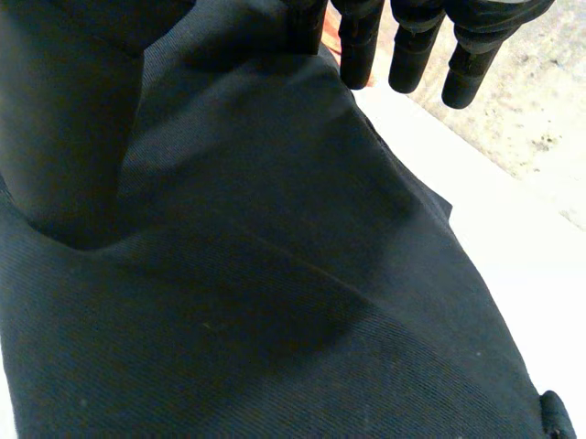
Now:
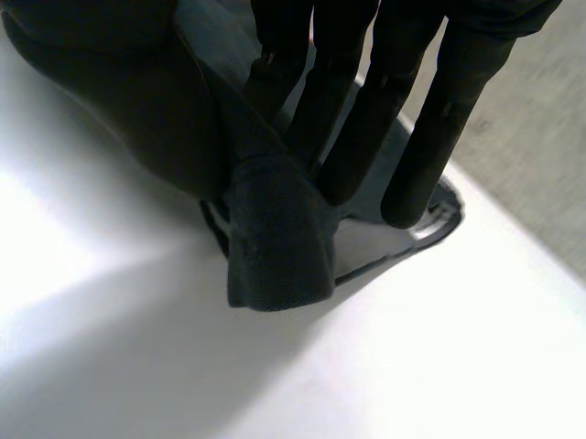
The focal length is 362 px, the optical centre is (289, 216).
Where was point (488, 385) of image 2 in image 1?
out of view
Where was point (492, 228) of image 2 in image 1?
[573, 248]
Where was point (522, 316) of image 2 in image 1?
out of view
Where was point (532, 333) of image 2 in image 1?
out of view
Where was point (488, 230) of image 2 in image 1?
[569, 251]
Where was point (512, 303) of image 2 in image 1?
out of view
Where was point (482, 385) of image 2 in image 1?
out of view
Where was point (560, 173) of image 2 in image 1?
out of view
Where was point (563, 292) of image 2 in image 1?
out of view
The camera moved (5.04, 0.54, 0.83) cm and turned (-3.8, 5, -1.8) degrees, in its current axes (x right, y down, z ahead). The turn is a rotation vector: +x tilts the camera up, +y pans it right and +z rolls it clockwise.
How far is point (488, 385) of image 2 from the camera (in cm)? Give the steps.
In image 1: out of view, so can't triangulate
Depth ≈ 25.3 cm
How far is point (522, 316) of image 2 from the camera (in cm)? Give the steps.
In image 1: out of view, so can't triangulate
Depth ≈ 35.2 cm
